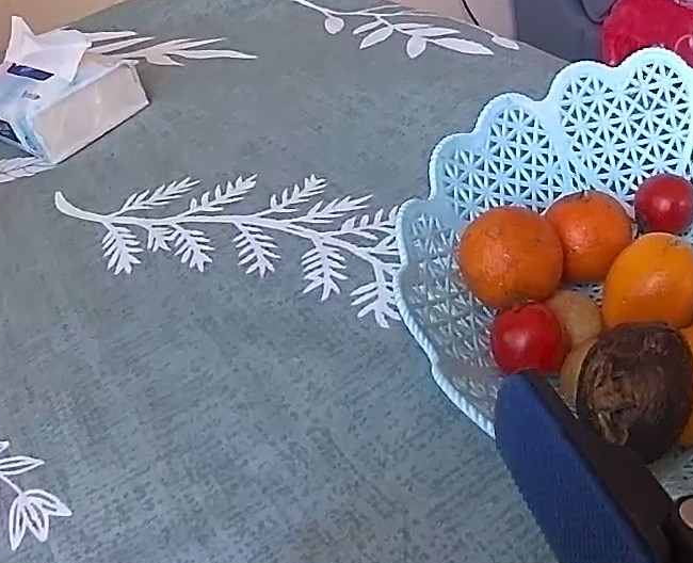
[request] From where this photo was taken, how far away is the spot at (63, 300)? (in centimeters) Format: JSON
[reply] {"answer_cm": 31.3}
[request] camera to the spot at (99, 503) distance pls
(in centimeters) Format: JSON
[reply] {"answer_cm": 22.1}
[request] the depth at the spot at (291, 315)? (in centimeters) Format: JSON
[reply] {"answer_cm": 28.2}
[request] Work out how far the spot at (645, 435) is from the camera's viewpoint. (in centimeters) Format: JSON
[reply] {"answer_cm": 16.6}
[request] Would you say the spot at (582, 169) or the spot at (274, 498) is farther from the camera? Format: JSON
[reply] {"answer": "spot at (582, 169)"}
